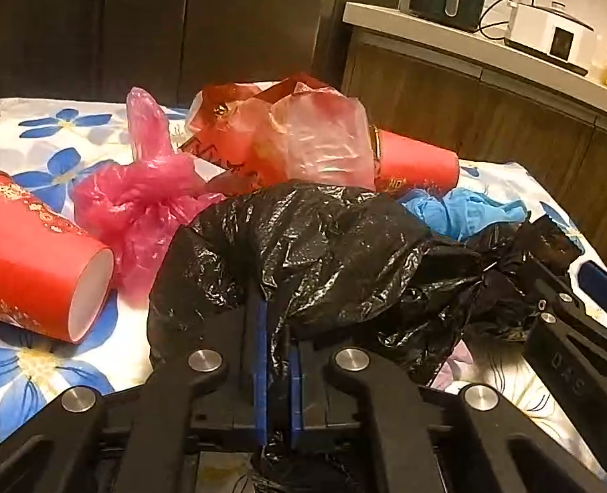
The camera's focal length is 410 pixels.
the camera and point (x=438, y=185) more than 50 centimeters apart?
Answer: no
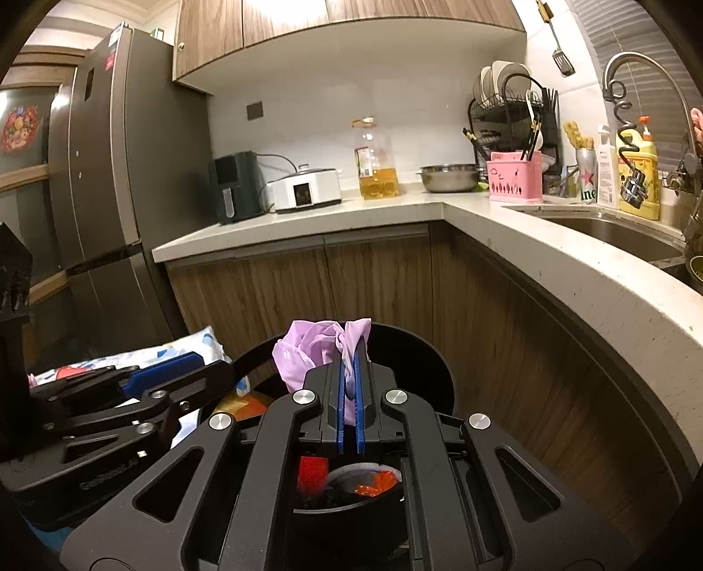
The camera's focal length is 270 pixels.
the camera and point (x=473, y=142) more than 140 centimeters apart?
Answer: no
